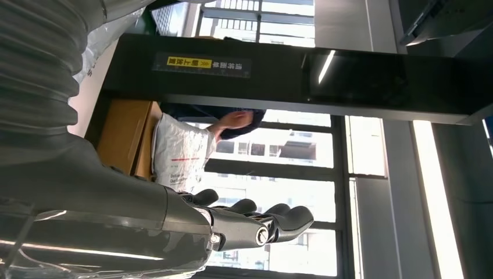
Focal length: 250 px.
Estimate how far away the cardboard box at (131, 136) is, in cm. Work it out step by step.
Actual size ≈ 10.1 cm
Opposite edges: (102, 132), (151, 140)
Apparent size = √((151 − 102)² + (140 − 132)²) = 50 px
Distance = focal length × actual size / apparent size = 250 × 10.1 / 50 = 50.5 cm
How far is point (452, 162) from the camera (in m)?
2.208
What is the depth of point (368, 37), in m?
3.383
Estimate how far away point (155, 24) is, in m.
0.838
